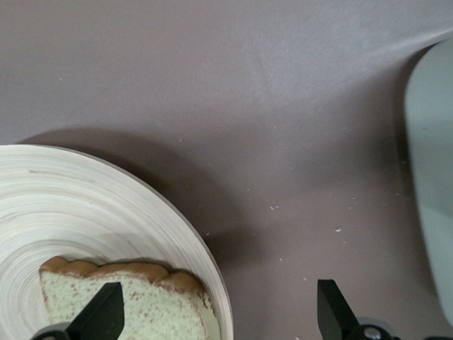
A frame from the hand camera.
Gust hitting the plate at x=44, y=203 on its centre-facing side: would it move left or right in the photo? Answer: left
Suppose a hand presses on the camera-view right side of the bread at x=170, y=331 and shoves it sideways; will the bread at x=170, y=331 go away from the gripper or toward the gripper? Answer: away from the gripper
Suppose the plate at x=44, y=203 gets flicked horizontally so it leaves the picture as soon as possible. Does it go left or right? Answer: left
